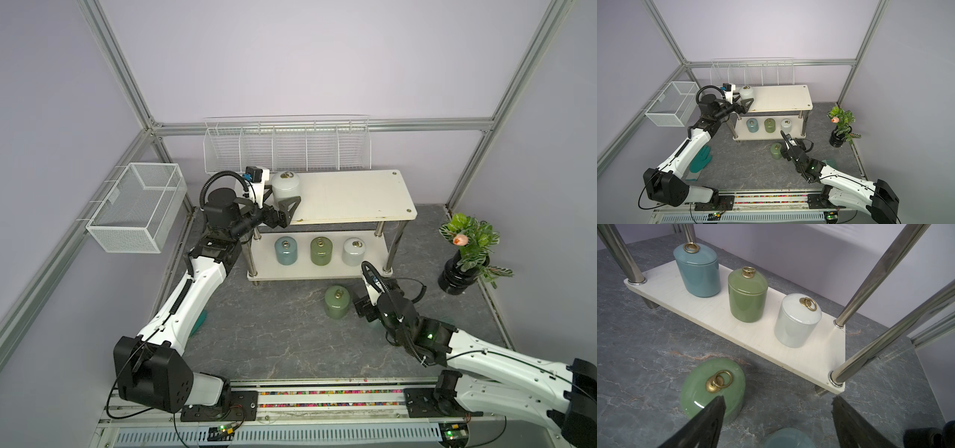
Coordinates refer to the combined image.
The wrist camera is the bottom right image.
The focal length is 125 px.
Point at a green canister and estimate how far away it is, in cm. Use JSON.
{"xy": [698, 388], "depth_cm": 15.9}
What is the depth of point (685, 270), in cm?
23.9
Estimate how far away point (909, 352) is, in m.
0.46
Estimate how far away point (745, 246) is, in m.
0.55
